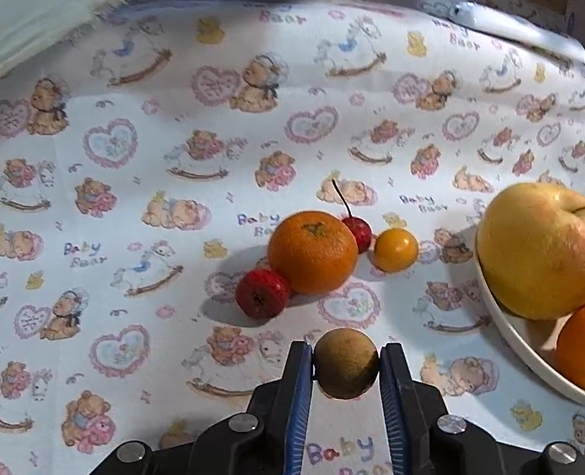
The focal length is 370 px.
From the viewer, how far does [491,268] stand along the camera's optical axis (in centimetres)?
18.6

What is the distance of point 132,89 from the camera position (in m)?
0.192

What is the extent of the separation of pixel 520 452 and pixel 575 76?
0.357 metres

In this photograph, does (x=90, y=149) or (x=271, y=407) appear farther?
(x=90, y=149)

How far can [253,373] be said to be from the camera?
0.174m

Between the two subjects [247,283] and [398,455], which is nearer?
[398,455]

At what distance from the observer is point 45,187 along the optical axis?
0.212 metres

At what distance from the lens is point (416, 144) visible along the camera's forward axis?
28.9 centimetres

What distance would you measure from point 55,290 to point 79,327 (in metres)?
0.040

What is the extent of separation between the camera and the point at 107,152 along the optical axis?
21.2 cm

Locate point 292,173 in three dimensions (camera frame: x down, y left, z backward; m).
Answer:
(-0.048, 0.001, -0.276)

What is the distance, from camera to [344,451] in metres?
0.143

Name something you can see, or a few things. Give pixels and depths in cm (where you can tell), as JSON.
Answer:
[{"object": "orange", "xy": [313, 250], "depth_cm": 19.5}, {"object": "cherry", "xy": [358, 231]}, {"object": "small brown fruit", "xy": [346, 363], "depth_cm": 11.4}, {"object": "small yellow fruit", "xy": [395, 250], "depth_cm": 21.7}, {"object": "red berry", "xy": [261, 293], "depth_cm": 18.8}, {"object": "teddy-bear cloth", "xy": [150, 191], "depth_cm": 24.6}]

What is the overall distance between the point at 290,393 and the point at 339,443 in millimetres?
77

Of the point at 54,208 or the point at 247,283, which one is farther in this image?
the point at 54,208

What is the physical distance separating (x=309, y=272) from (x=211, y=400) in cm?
8.3

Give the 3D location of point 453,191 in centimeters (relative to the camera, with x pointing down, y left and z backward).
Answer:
(-4.4, -14.5, -31.3)

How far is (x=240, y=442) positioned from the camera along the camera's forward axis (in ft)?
0.240
